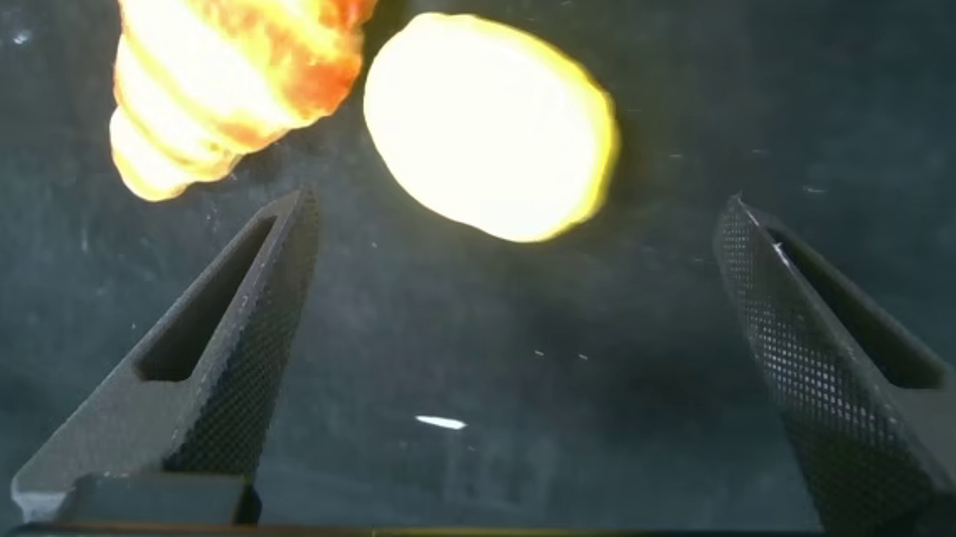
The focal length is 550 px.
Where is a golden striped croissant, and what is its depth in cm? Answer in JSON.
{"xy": [246, 0], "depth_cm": 15.4}
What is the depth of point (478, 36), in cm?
14.9
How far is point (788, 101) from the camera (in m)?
0.184
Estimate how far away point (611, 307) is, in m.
0.221
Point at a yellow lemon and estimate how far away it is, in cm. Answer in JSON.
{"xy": [488, 113], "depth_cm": 14.9}
